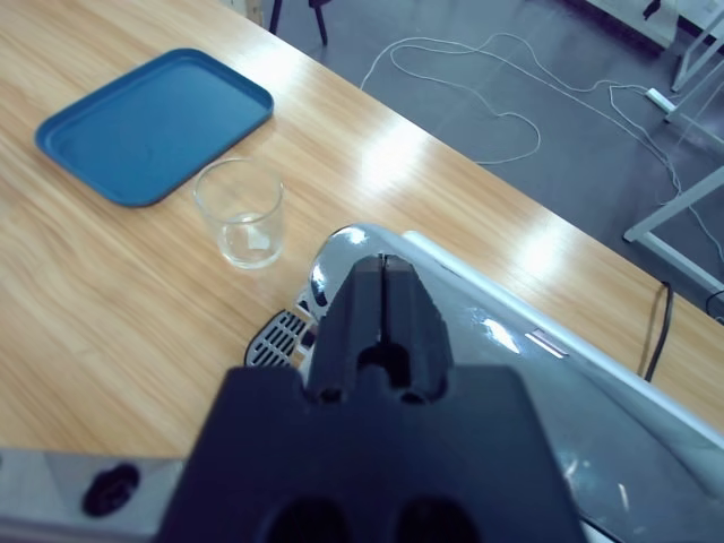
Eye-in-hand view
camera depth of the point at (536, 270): 0.412 meters
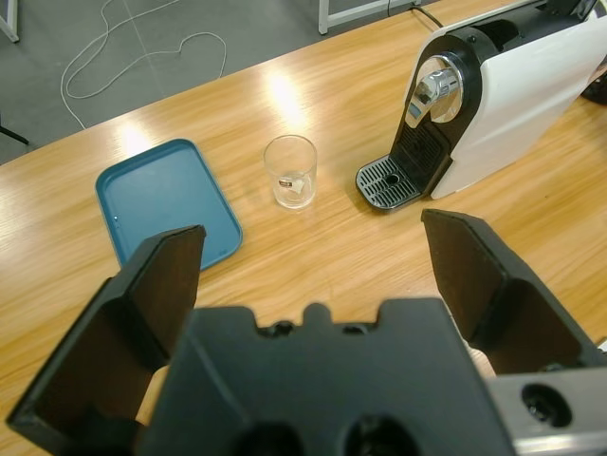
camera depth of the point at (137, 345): 0.080 meters
